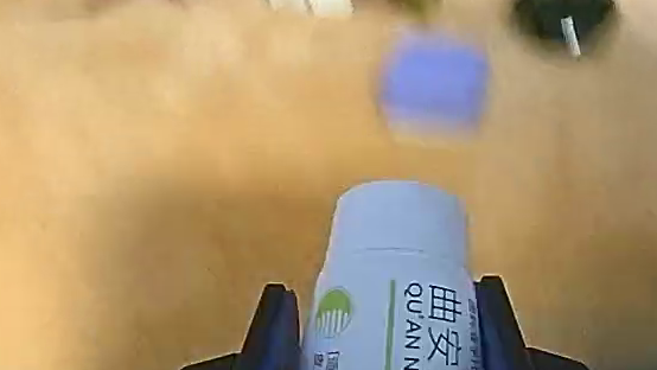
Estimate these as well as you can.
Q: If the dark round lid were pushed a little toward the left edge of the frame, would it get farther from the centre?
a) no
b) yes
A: a)
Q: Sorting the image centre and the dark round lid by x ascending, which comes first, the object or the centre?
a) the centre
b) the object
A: a)
